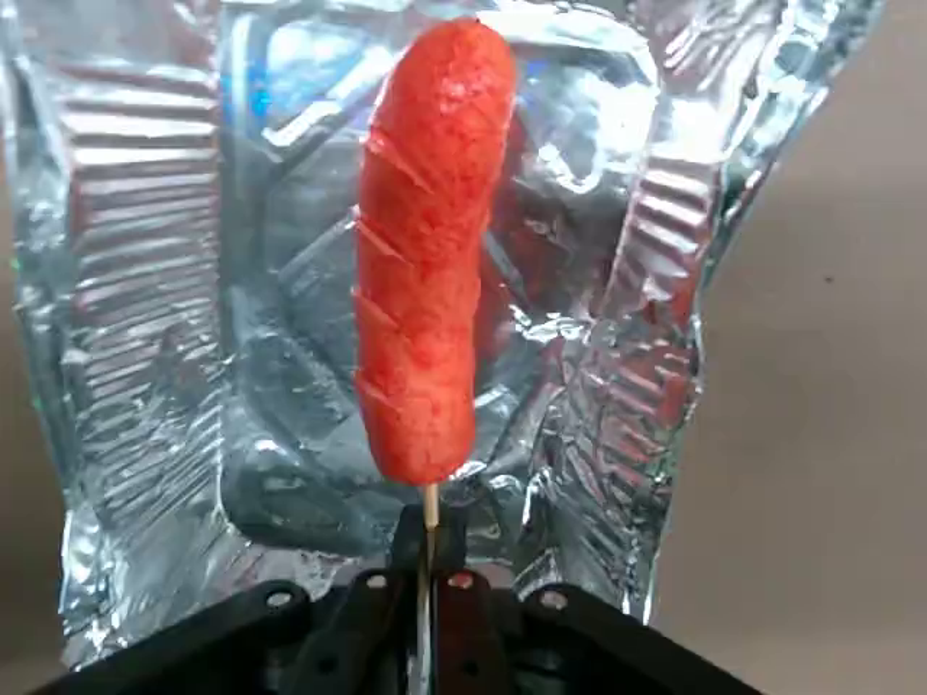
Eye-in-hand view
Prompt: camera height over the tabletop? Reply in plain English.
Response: The camera is 157 mm above the tabletop.

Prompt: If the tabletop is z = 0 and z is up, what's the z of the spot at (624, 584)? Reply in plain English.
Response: The spot at (624, 584) is 16 mm above the tabletop.

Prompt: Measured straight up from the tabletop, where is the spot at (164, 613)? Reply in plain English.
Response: The spot at (164, 613) is 20 mm above the tabletop.

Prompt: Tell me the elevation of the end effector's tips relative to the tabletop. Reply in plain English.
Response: The tool tip's height over the tabletop is 27 mm.

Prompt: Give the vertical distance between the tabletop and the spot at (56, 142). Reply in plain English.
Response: Relative to the tabletop, the height of the spot at (56, 142) is 16 mm.

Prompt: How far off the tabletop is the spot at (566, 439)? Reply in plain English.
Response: Measured up from the tabletop, the spot at (566, 439) is at 0 mm.

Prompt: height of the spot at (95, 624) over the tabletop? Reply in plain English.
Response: Relative to the tabletop, the height of the spot at (95, 624) is 27 mm.

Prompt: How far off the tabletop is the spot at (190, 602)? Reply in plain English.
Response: Measured up from the tabletop, the spot at (190, 602) is at 16 mm.

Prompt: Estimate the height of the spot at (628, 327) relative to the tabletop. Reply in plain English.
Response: Relative to the tabletop, the height of the spot at (628, 327) is 0 mm.

